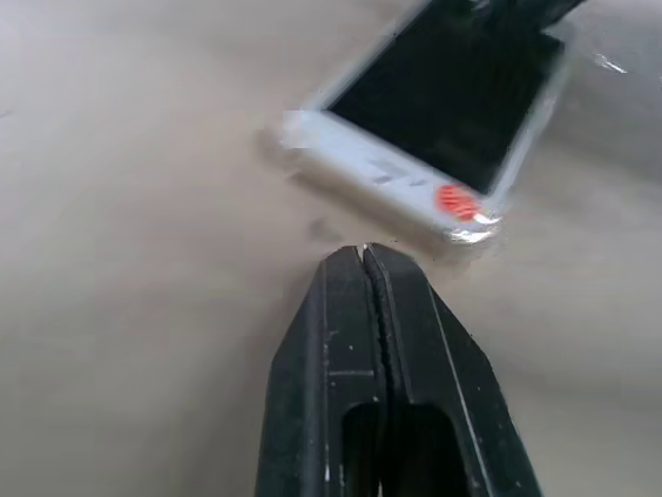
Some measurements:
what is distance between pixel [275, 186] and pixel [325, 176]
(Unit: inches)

It comes to 0.5 inches.

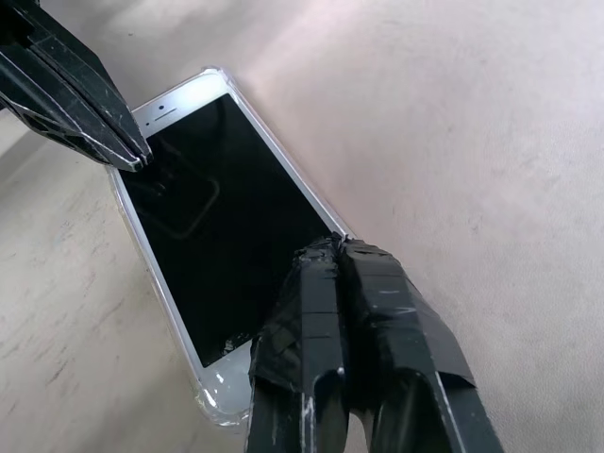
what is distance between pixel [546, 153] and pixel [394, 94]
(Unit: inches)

It comes to 1.9 inches.

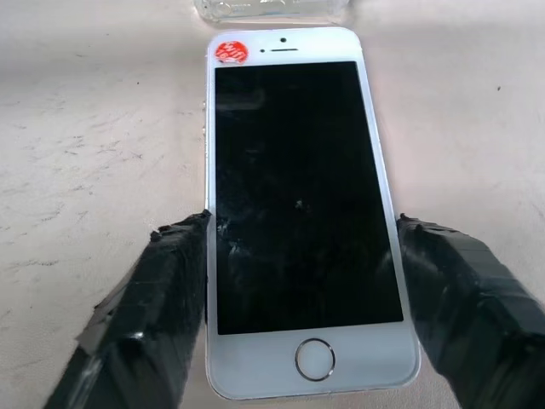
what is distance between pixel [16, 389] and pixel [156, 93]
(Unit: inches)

It comes to 4.0 inches.

